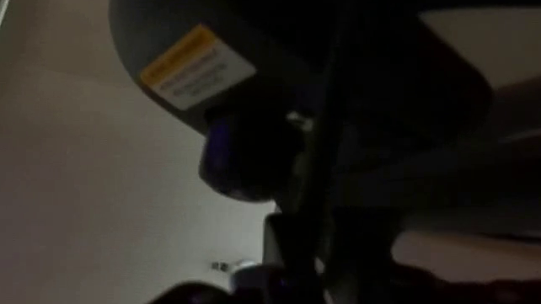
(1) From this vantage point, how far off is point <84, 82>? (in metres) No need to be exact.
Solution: 1.65m
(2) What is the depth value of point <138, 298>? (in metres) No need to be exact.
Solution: 1.57m
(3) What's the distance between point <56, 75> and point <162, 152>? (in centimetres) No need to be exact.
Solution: 36cm
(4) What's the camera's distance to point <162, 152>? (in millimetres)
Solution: 1649mm
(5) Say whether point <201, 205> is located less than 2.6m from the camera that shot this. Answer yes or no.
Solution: yes
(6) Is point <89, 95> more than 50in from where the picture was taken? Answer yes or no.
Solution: yes
